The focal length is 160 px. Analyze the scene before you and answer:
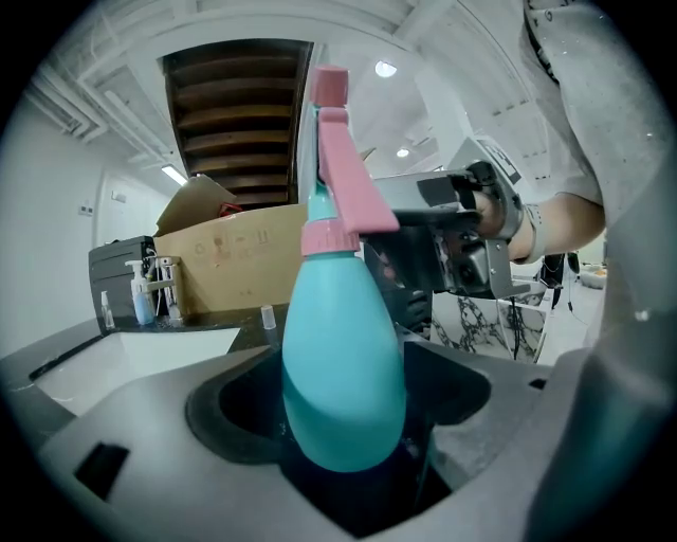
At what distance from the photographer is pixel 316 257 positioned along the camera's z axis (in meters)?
0.07

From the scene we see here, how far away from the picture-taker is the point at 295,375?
0.210 feet

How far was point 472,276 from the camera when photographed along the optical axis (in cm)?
11.3

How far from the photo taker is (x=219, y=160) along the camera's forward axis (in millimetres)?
1307

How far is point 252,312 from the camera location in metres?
0.38

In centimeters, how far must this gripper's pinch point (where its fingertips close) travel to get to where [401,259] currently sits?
9.0

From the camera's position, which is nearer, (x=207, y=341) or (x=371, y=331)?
(x=371, y=331)

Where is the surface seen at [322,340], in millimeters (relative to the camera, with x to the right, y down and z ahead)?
(-8, 29, 62)

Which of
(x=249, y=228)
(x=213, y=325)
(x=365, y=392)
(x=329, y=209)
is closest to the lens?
(x=365, y=392)

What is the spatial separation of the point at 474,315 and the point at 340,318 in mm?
652

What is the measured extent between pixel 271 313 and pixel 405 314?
94.2cm

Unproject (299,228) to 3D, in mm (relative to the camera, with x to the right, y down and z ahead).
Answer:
(-108, -110, 410)

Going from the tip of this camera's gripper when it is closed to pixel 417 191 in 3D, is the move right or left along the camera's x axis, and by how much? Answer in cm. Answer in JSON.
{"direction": "right", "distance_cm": 4.1}

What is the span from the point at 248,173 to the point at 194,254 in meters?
1.86

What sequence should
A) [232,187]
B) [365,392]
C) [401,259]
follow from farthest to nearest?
1. [232,187]
2. [401,259]
3. [365,392]

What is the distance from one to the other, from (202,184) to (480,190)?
642 millimetres

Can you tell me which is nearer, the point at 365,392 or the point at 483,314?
the point at 365,392

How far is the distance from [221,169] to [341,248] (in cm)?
218.2

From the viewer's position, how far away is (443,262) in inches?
5.85

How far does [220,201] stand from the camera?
0.58 m

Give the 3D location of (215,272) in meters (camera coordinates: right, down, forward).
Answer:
(-0.340, 0.008, 0.368)

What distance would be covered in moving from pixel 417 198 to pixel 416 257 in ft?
0.24

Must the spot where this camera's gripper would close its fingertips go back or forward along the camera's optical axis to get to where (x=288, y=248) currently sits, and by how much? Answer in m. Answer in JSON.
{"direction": "forward", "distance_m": 0.302}

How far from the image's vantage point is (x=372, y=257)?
920 mm

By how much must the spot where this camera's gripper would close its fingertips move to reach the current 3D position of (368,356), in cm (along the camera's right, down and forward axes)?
(0.3, -1.8, -5.0)

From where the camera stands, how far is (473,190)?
3.97 inches

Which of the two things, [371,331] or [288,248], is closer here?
[371,331]
